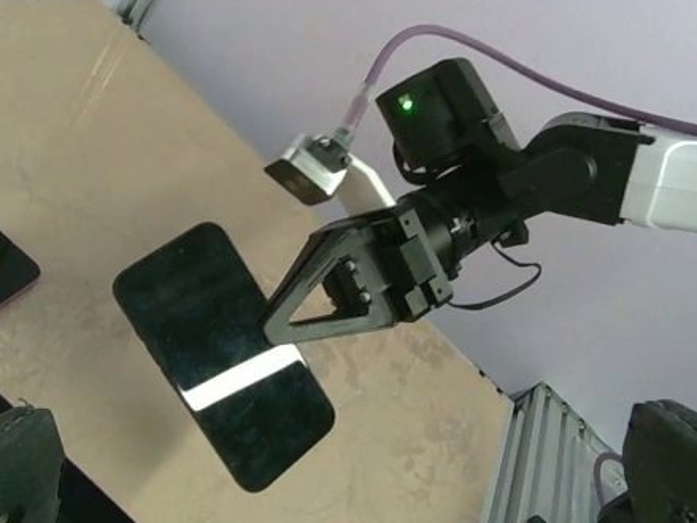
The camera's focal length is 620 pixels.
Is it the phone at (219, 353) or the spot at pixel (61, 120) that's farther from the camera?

The spot at pixel (61, 120).

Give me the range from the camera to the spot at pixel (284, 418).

Approximately 36.5 cm.

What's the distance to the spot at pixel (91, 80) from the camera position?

Approximately 62.4 cm.

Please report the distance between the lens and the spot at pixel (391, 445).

Approximately 56.6 cm.

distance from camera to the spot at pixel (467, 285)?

Approximately 79.9 cm.

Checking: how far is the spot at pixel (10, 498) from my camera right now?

Approximately 8.3 cm.

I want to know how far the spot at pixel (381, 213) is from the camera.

Approximately 37.7 cm.

